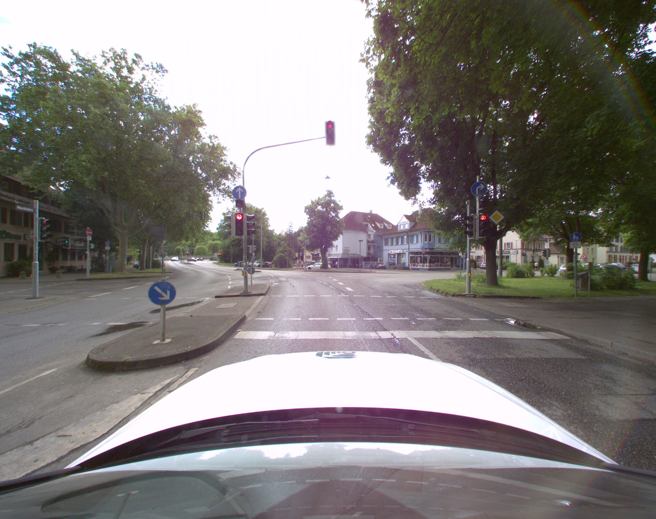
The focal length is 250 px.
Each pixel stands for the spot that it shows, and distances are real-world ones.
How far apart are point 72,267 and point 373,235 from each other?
51.8 meters

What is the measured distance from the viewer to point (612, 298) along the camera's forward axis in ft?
35.6

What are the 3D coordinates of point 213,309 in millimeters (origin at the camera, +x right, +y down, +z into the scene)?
(-3694, 1574, 7641)

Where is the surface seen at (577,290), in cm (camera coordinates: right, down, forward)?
(1210, 160, 1211)

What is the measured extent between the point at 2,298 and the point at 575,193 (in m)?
23.7

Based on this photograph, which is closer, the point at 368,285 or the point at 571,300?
the point at 571,300

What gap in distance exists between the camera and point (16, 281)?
1841 cm

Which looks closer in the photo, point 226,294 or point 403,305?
point 403,305

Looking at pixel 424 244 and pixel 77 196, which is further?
pixel 424 244

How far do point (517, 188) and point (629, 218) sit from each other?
11.5m

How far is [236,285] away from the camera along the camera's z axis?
49.3 feet

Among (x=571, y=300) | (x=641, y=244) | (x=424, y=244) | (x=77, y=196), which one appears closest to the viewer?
(x=571, y=300)

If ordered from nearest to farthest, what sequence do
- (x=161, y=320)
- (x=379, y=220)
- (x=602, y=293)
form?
(x=161, y=320)
(x=602, y=293)
(x=379, y=220)

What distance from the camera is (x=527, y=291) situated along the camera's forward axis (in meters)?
12.3

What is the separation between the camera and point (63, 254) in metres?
29.0

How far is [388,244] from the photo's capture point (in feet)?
175

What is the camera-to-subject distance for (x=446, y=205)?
16851 millimetres

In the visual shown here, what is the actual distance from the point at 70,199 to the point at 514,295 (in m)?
36.2

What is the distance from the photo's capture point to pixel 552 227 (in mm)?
24247

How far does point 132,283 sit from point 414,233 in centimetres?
4165

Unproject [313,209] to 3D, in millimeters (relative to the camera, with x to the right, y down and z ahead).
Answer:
(-2801, -7132, 36582)

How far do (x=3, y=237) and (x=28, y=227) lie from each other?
3.50 metres

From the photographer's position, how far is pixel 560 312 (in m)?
7.30
